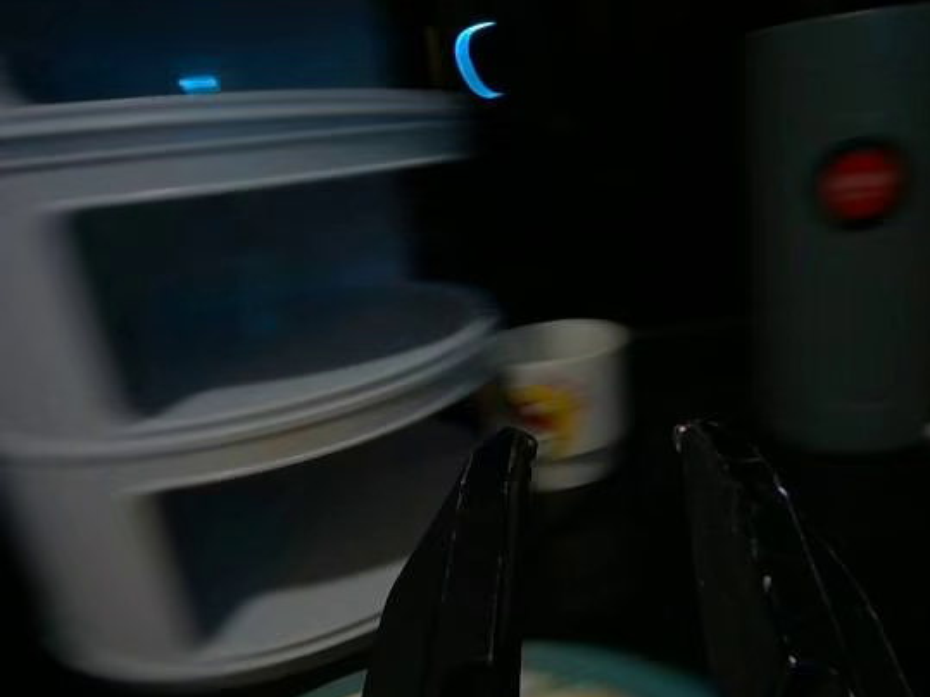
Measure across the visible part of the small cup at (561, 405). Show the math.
Real span ≈ 6.7 cm
Edges: (511, 405), (625, 405)
Span in the image = 625 - 511 = 114 px
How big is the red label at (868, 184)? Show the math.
Real span ≈ 4.2 cm
Edges: (819, 191), (904, 179)
Span in the image = √((904 - 819)² + (191 - 179)²) = 86 px
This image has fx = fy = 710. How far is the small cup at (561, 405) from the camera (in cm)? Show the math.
Distance = focal length × real span / span in the image = 710 × 6.7 / 114 = 41.7 cm
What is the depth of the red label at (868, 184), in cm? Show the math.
Distance = focal length × real span / span in the image = 710 × 4.2 / 86 = 34.7 cm
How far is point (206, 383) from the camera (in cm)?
29.2
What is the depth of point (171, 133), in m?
0.225
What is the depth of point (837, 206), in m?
0.367
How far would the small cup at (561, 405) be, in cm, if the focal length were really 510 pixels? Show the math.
Distance = focal length × real span / span in the image = 510 × 6.7 / 114 = 30.0 cm
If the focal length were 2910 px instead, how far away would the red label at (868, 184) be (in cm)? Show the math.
Distance = focal length × real span / span in the image = 2910 × 4.2 / 86 = 142.1 cm
